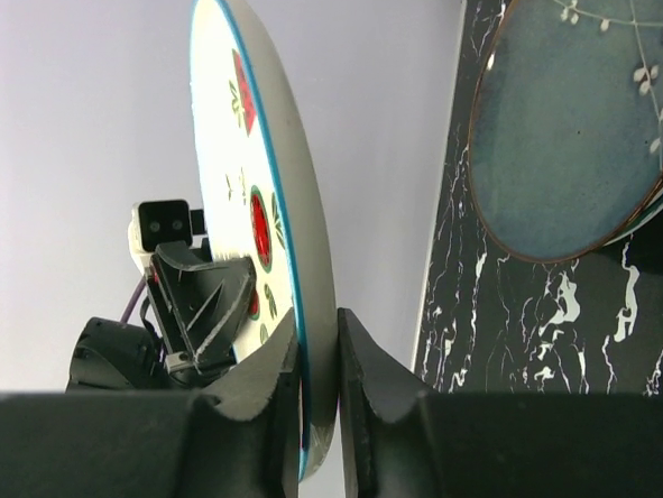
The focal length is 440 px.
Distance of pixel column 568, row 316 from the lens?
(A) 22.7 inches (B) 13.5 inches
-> (B) 13.5 inches
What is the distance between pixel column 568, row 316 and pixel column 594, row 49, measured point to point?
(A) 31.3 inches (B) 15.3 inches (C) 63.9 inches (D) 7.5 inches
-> (D) 7.5 inches
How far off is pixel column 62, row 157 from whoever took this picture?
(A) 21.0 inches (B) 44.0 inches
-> (A) 21.0 inches
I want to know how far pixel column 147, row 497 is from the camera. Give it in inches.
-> 1.1 inches
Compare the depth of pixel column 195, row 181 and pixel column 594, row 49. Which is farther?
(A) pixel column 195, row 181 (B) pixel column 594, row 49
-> (A) pixel column 195, row 181
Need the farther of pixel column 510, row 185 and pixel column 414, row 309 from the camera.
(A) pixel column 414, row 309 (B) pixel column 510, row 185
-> (A) pixel column 414, row 309
